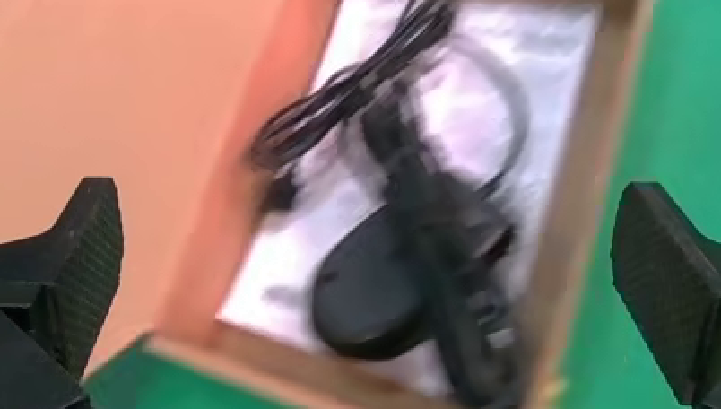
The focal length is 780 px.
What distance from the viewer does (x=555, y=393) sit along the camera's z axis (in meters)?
0.340

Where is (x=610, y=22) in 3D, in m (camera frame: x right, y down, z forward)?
(0.122, -0.089, 0.381)

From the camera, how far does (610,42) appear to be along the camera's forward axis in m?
0.376

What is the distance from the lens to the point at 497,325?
318mm

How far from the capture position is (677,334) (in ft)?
0.443

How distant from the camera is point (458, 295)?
0.316 metres

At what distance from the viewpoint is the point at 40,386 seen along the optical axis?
0.094 meters

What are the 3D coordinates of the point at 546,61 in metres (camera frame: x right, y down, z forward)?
(0.092, -0.072, 0.390)

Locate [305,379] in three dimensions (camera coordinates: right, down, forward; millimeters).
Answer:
(-26, 81, 371)

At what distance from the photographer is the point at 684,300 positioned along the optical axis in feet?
0.435

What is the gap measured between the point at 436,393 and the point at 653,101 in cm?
17.0

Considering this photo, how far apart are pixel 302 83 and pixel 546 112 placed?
0.131m

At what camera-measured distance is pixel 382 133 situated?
0.353 metres

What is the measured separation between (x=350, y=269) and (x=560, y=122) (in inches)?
4.91

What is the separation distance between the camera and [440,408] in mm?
348

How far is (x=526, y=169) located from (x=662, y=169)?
0.060 metres

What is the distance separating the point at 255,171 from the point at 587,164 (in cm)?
16.4

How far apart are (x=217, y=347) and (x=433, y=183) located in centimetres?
14.2
